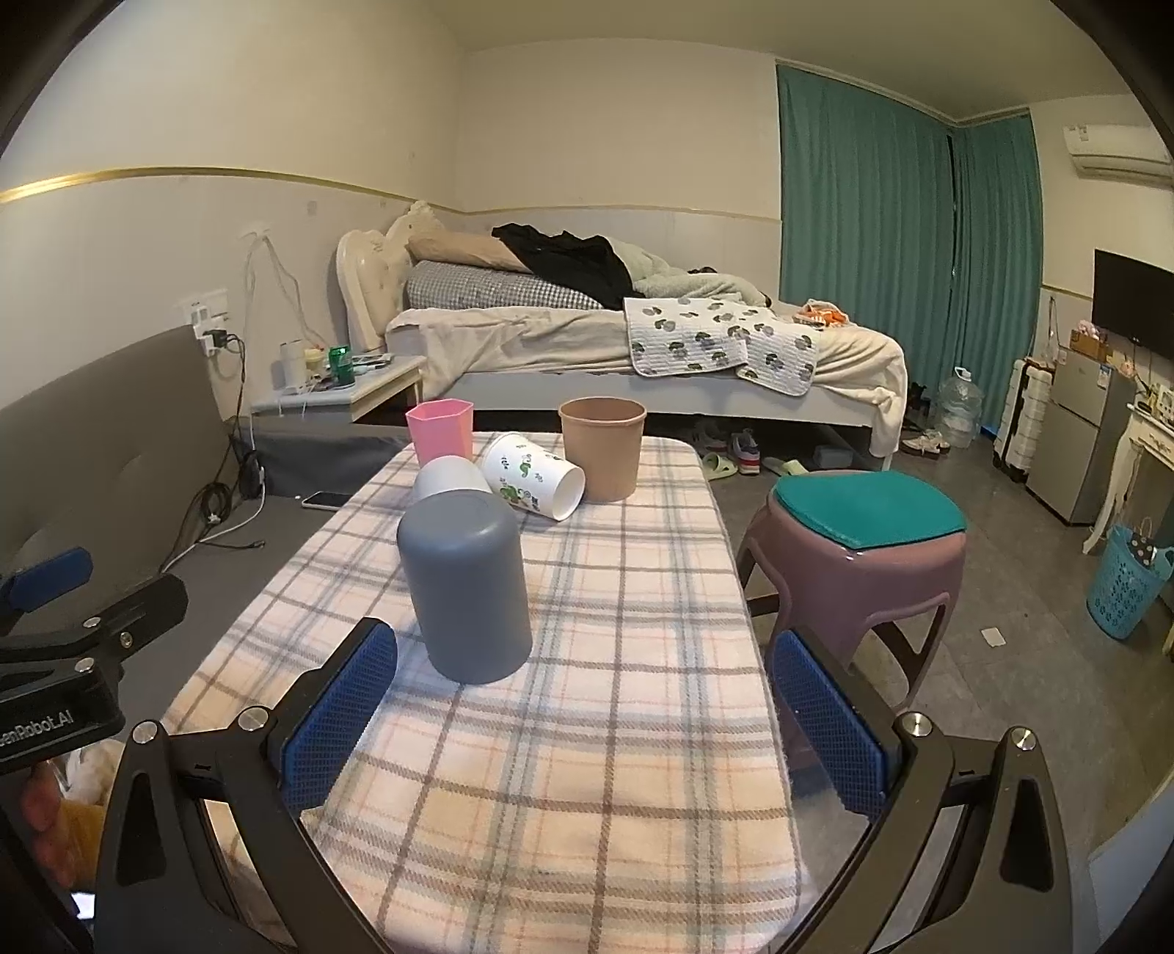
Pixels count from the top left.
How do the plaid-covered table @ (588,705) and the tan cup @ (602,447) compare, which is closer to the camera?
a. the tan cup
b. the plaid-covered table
b.
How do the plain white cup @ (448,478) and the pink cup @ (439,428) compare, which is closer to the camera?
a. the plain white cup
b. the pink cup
a.
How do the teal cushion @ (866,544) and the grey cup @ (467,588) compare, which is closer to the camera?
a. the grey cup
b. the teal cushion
a.
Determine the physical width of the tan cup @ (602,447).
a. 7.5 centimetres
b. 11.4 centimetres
a.
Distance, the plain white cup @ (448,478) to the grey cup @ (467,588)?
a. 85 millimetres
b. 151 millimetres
b.
